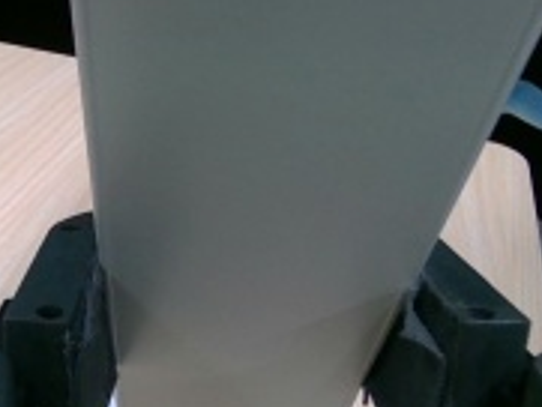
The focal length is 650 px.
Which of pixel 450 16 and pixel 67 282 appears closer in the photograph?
pixel 450 16

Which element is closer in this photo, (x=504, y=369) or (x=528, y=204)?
(x=504, y=369)

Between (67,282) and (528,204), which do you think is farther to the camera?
(528,204)

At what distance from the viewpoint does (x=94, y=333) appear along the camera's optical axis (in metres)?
0.083

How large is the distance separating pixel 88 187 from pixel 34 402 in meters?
0.335

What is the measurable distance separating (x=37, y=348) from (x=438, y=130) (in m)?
0.049

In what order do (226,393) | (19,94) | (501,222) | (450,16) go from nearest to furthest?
(450,16)
(226,393)
(501,222)
(19,94)

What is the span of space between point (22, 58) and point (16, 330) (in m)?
0.532

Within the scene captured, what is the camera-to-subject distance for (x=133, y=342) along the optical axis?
95mm

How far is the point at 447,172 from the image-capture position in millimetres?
72

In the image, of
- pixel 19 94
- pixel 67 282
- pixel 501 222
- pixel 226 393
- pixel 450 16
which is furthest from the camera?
pixel 19 94

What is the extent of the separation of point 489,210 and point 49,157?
0.287 metres

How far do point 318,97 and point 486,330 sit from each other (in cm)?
3.5

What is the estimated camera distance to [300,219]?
0.077m

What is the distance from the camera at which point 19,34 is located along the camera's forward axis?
4.335 feet

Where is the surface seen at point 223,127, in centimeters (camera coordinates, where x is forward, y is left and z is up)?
(6.8, 0.5, 0.8)

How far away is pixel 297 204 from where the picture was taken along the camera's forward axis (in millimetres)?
75

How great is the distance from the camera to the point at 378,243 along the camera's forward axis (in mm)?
79

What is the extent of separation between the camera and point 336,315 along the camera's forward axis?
0.089 meters

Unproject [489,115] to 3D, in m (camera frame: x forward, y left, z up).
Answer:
(0.067, -0.021, 0.008)

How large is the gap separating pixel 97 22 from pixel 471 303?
0.055m

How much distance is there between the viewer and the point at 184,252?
81 mm

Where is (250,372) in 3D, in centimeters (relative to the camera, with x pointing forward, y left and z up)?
(9.8, 0.3, -2.6)
